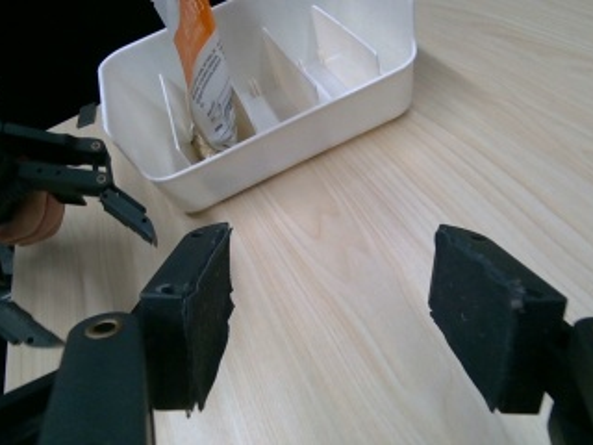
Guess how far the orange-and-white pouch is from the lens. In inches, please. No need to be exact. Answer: Roughly 11 inches
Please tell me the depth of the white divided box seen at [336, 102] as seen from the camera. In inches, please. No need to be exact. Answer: Roughly 11 inches
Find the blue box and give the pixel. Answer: Not in the image
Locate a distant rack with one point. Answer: No distant rack in this image
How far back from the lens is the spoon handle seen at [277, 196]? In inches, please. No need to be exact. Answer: No spoon handle visible
